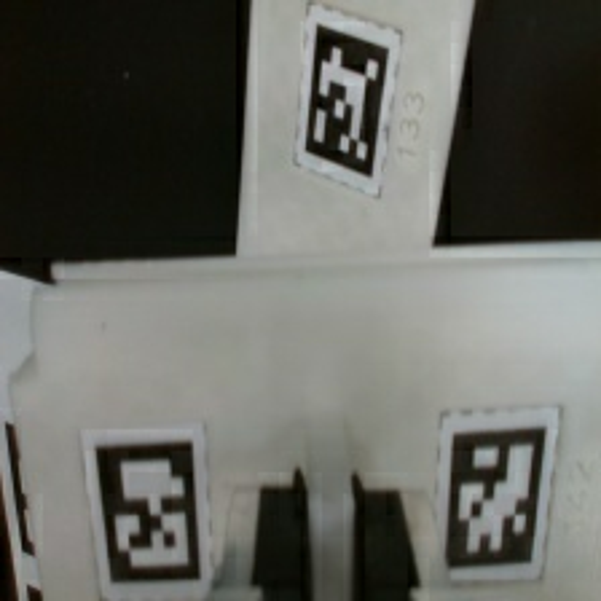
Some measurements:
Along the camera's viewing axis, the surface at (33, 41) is 0.178 meters out.
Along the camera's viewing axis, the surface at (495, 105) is 0.136 meters out.
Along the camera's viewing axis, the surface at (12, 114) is 0.188 meters out.
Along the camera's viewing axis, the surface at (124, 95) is 0.171 meters out.
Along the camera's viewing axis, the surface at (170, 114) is 0.167 meters out.
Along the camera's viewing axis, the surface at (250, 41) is 0.122 meters out.
